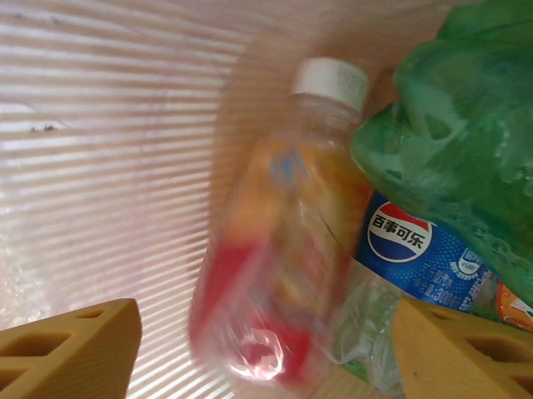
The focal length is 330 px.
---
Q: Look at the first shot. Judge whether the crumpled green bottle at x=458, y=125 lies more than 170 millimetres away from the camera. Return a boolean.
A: false
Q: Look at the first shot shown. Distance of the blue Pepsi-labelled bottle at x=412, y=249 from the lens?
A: It's about 133 millimetres away.
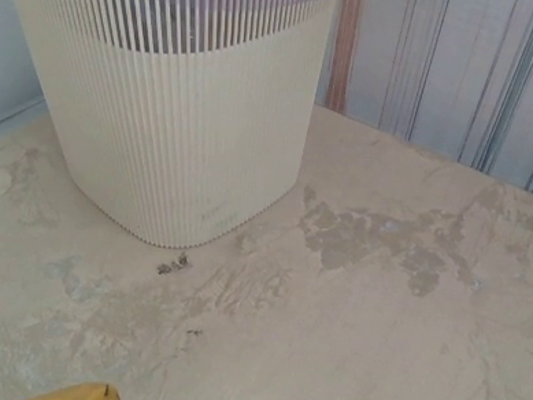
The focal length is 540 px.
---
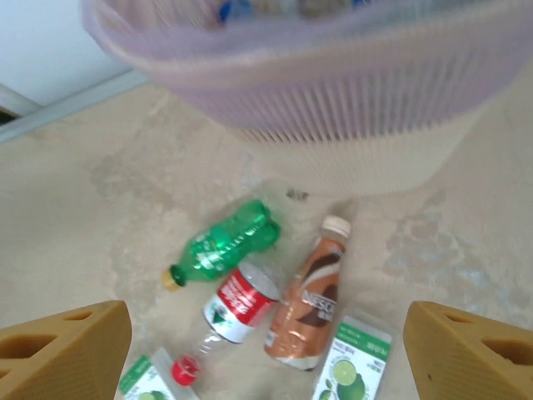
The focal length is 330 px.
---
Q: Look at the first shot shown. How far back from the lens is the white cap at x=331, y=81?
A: Roughly 124 millimetres from the viewpoint.
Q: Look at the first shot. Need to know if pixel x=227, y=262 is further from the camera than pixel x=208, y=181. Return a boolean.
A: false
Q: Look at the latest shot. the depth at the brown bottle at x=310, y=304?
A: It's roughly 334 millimetres from the lens.
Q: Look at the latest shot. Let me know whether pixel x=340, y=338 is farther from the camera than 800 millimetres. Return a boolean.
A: false
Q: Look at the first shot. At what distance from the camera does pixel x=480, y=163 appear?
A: About 83 millimetres.
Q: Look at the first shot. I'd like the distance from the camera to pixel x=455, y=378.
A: The camera is 66 millimetres from pixel x=455, y=378.
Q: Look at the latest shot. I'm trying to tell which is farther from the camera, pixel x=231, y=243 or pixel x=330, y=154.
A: Pixel x=231, y=243.
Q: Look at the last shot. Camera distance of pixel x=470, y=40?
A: 118 millimetres, roughly.
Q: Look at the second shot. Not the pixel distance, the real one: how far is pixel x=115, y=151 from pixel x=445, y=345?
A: My estimate is 307 millimetres.
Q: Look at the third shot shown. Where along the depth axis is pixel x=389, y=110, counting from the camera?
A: I'd say 168 millimetres.
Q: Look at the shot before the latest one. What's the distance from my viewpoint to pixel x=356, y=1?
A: Estimated at 668 millimetres.
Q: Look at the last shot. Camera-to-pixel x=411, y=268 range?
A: It's about 364 millimetres away.
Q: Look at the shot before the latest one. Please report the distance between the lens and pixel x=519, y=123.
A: Depth: 627 millimetres.
